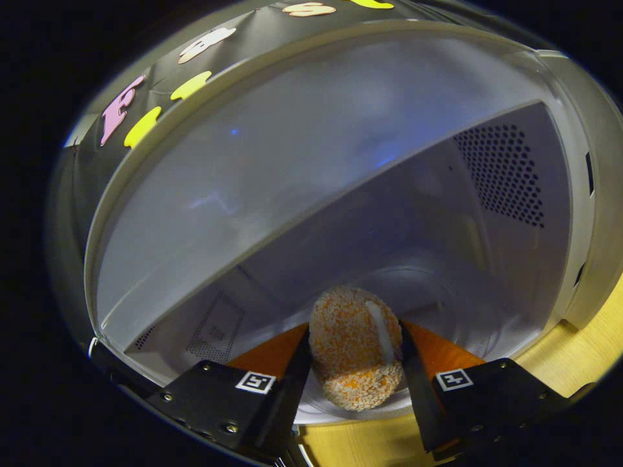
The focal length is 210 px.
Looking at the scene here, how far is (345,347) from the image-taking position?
102 millimetres

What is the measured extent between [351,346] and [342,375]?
0.02 m

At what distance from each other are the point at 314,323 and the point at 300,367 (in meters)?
0.03

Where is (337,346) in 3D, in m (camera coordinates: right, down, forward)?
(0.012, 0.074, 0.103)

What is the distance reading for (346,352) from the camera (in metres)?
0.10

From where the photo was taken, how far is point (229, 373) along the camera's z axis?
75 mm

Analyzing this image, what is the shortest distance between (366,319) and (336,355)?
1.22 inches

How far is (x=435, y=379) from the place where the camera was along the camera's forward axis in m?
0.06

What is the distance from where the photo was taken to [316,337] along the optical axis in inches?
4.38

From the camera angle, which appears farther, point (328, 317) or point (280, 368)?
point (328, 317)

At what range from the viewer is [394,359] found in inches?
3.69

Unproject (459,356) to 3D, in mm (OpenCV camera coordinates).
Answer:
(75, 76, 71)

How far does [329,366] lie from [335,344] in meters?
0.02

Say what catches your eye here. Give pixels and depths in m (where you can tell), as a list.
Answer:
- food [355,347]: 0.100 m
- round turntable [430,285]

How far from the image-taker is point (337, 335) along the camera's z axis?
4.19 inches

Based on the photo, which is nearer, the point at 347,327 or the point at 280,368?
the point at 280,368

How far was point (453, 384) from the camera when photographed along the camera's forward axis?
0.05 meters
